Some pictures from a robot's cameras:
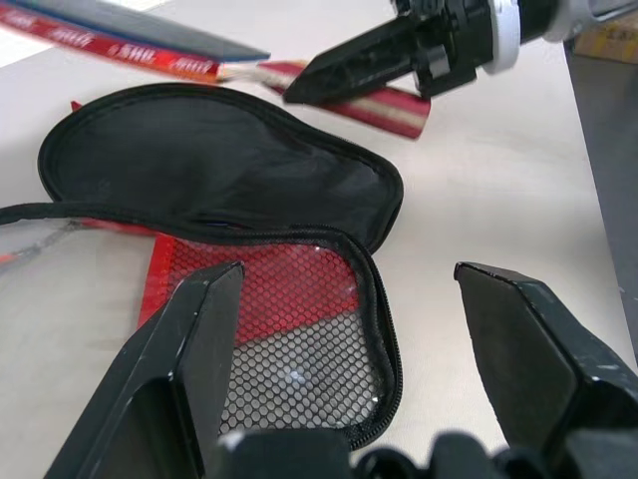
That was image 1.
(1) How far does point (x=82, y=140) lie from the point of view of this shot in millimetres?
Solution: The camera sees point (x=82, y=140) at a depth of 315 mm.
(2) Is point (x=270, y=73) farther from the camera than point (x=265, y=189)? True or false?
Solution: false
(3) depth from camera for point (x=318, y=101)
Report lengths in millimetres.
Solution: The z-distance from the camera to point (x=318, y=101) is 211 mm.
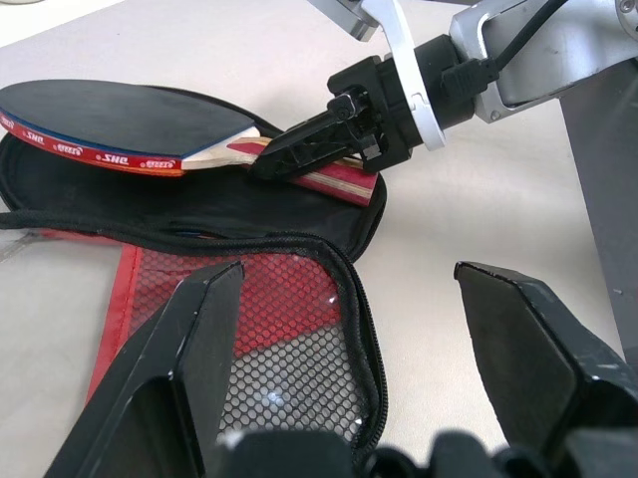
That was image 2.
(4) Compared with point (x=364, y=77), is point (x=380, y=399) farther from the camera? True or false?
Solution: false
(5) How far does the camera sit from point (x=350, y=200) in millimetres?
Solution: Point (x=350, y=200) is at a depth of 250 mm.
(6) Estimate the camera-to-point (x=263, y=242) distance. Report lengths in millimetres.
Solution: Point (x=263, y=242) lies at roughly 207 mm from the camera.
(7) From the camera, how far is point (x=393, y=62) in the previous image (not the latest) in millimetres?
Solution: The distance between the lens and point (x=393, y=62) in the previous image (not the latest) is 197 mm.
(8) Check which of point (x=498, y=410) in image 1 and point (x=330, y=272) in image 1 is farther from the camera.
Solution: Ranking point (x=498, y=410) in image 1 and point (x=330, y=272) in image 1 by depth, the farther comes out as point (x=330, y=272) in image 1.
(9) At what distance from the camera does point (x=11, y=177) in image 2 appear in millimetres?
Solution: The distance between the lens and point (x=11, y=177) in image 2 is 259 mm.
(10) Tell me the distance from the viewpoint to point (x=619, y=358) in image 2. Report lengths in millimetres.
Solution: Relative to the camera, point (x=619, y=358) in image 2 sits at a depth of 61 mm.
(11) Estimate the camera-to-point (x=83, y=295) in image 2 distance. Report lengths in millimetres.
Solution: Seen from the camera, point (x=83, y=295) in image 2 lies at a depth of 209 mm.
